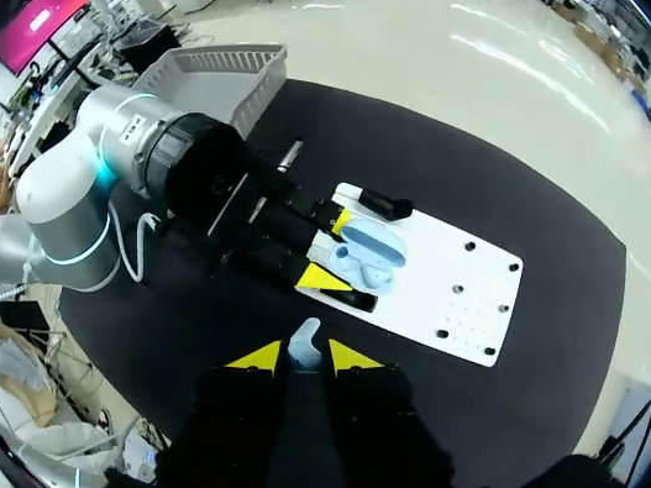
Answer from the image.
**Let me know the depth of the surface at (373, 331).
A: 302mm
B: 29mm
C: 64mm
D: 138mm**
A: 302mm

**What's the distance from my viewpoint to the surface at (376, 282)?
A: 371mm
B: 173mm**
B: 173mm

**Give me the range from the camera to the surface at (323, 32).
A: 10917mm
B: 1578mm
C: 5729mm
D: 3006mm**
B: 1578mm

